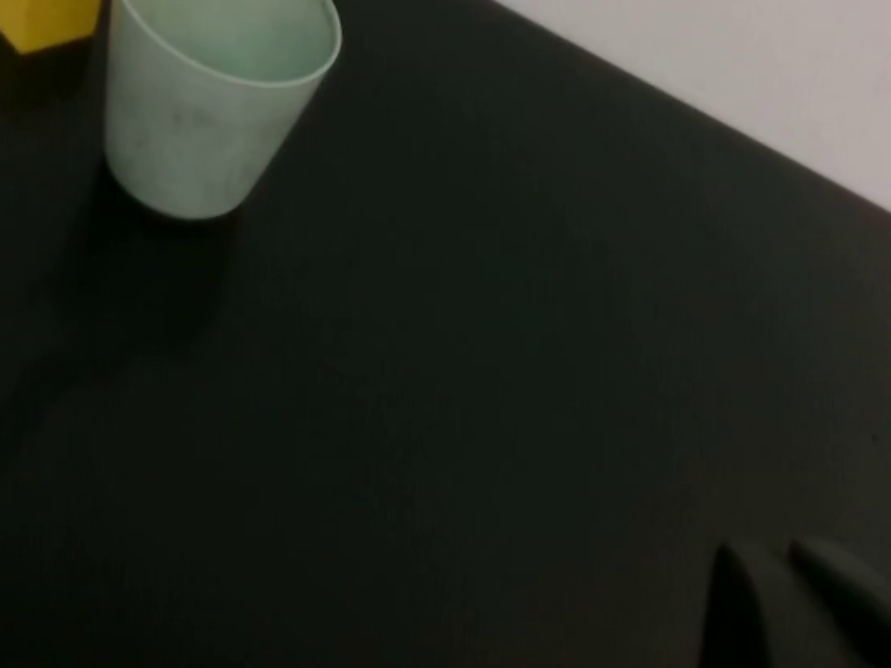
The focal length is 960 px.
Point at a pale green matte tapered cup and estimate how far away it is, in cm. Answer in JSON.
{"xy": [215, 75], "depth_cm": 31.6}
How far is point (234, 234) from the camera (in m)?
0.40
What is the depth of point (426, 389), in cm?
39.3
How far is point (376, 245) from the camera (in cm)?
42.7
